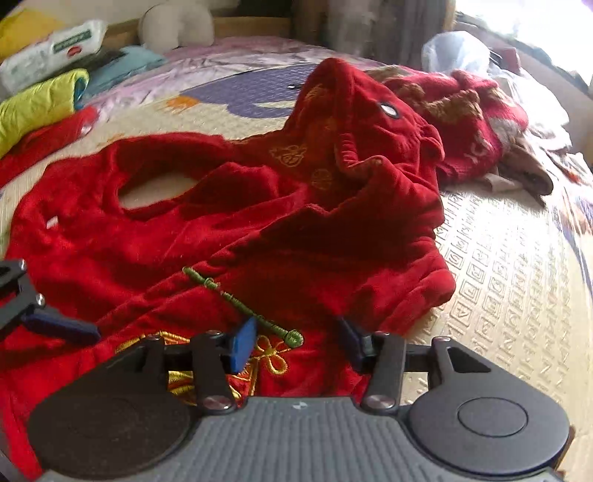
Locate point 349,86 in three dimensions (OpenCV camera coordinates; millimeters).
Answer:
(53, -177, 247)

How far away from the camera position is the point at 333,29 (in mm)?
1176

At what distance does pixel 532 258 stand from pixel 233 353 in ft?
1.069

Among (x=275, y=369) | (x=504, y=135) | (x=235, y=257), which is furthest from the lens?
(x=504, y=135)

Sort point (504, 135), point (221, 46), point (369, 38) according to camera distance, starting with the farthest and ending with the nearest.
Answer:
point (369, 38) → point (221, 46) → point (504, 135)

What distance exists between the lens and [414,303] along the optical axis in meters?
0.153

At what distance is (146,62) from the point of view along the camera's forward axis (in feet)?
2.141

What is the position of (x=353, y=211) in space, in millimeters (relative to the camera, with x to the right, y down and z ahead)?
(35, -28, 174)

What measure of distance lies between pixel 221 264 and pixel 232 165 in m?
0.094

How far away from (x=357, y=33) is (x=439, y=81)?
122.7 cm

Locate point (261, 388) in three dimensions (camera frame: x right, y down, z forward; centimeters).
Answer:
(-1.9, 6.8, 12.9)

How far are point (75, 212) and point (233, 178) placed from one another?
15.7cm

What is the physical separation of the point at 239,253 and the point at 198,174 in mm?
127

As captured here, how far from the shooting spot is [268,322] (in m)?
0.152

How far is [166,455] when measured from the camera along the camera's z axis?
0.038 metres

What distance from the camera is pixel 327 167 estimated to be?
0.249 m

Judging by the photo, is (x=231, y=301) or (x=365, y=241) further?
(x=365, y=241)

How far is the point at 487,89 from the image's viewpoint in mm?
358

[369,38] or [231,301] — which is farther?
[369,38]

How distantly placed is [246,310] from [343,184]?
0.449 ft

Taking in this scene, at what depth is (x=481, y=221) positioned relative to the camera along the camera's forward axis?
267mm

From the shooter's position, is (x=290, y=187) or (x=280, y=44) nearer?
(x=290, y=187)

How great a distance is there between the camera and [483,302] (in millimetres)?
193
